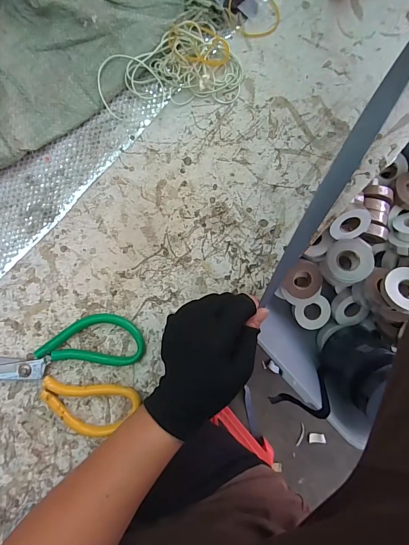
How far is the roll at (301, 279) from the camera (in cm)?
68.9
